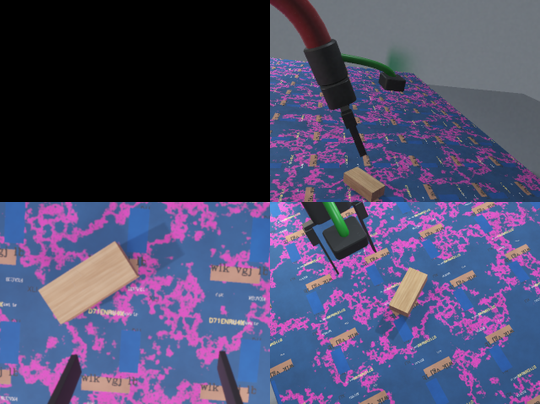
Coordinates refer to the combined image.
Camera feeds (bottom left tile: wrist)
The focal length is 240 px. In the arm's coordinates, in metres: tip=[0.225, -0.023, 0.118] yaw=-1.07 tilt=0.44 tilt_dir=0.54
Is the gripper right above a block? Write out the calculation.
Block: pixel (89, 283)
Spot straight below the gripper: (160, 315)
Offset right in the picture ≈ -0.082 m
Offset up in the picture ≈ 0.044 m
Picture right, in the arm's axes = (cos(yaw), sin(yaw)) = (cos(-1.07), sin(-1.07)) = (0.480, -0.877)
Picture up, in the arm's axes = (-sin(yaw), cos(yaw)) = (0.877, 0.480)
Move = offset right × picture right + offset up × picture up = -0.082 × (0.480, -0.877) + 0.044 × (0.877, 0.480) = (-0.001, 0.093) m
Goal = tip + move = (0.225, -0.023) + (-0.001, 0.093) = (0.224, 0.070) m
Distance to move = √((-0.001)² + 0.093²) = 0.093 m
Lined up (within 0.02 m)? 0.093 ≥ 0.02, so no
